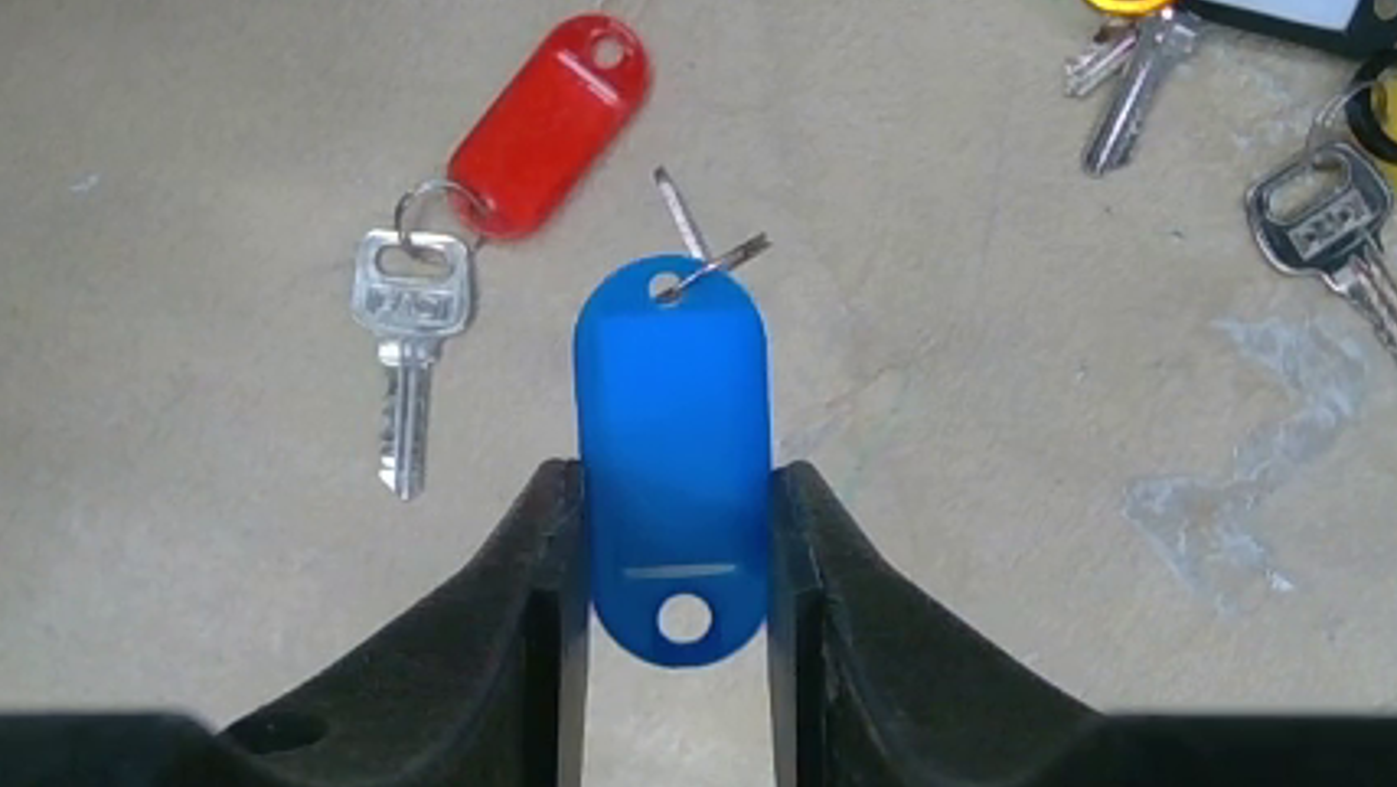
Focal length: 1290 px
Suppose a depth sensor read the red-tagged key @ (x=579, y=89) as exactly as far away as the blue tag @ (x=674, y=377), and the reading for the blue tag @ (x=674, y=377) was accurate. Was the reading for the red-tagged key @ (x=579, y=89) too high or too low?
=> Too low
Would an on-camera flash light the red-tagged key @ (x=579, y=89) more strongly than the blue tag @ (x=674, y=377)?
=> No
